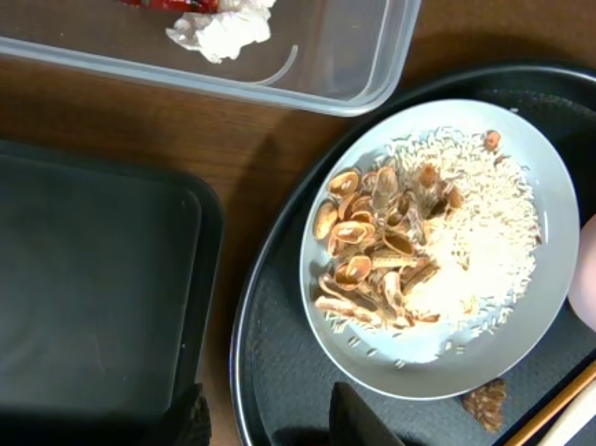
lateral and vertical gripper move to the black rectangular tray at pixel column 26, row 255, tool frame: left: 14 cm; down: 4 cm
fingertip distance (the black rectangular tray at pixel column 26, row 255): 21 cm
